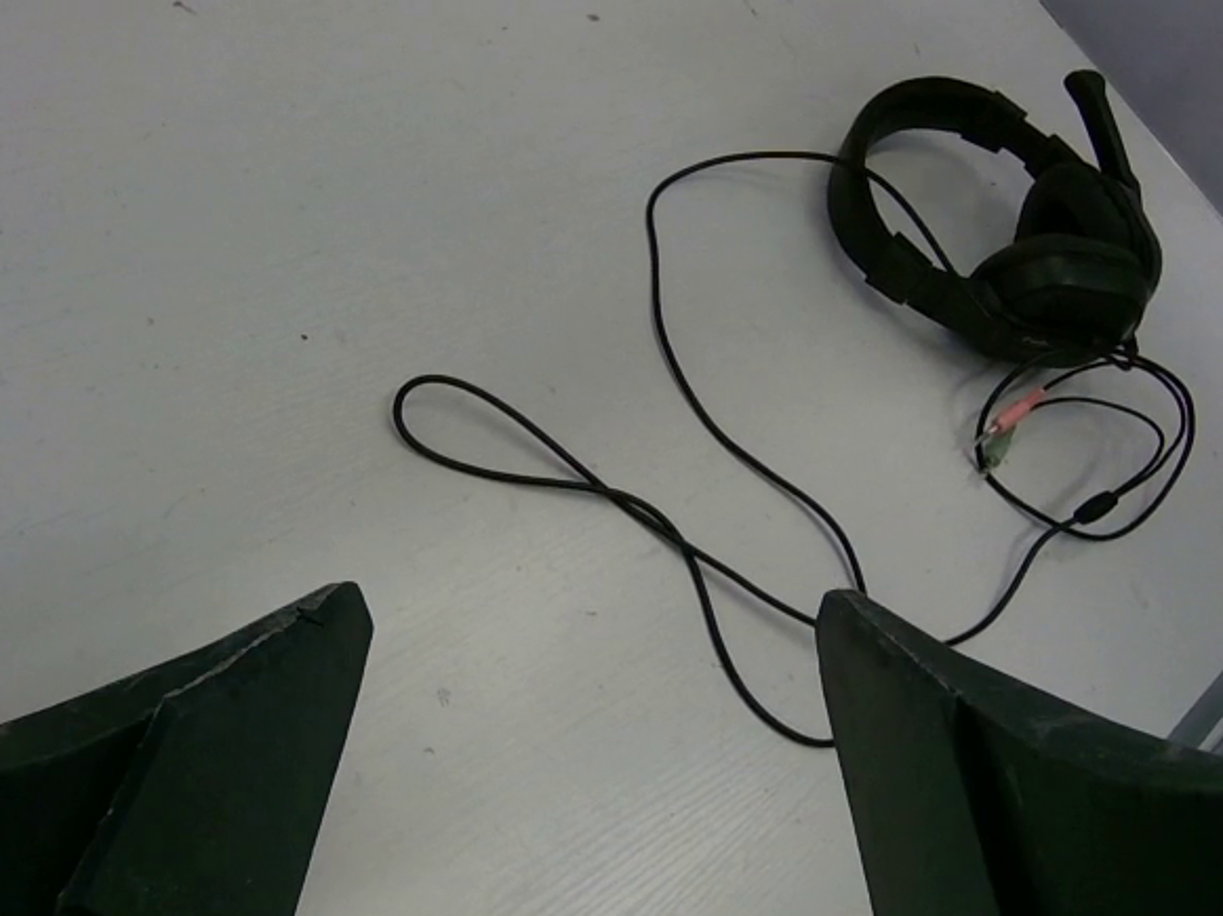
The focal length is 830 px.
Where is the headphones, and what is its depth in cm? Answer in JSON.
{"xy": [1061, 295], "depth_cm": 40.5}
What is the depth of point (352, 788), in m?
0.278
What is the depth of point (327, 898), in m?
0.264
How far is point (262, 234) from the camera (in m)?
0.341
